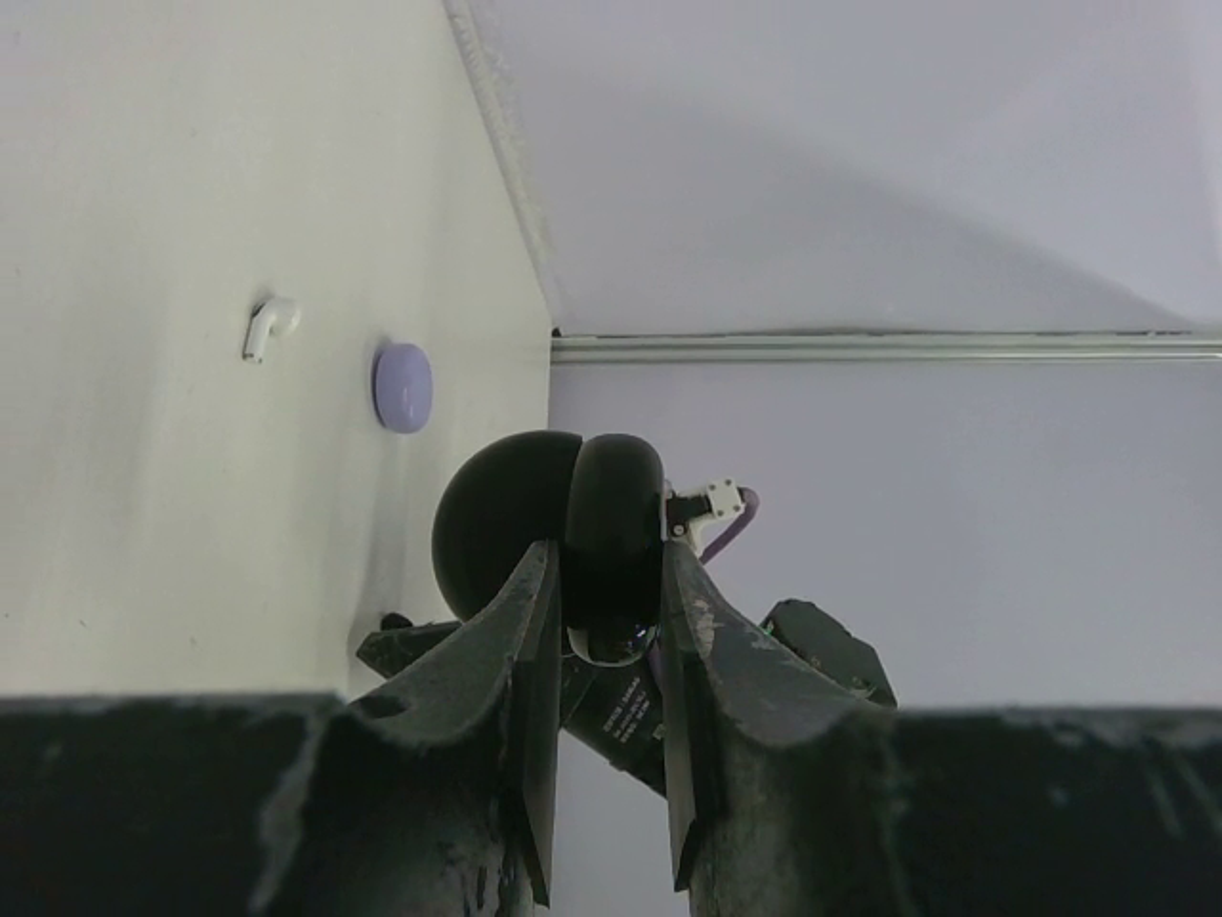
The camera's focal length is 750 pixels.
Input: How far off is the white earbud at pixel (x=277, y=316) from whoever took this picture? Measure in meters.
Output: ~0.281 m.
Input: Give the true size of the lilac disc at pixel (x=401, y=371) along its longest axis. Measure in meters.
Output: ~0.047 m.
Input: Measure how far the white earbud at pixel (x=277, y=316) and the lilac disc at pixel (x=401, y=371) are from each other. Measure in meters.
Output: ~0.111 m.
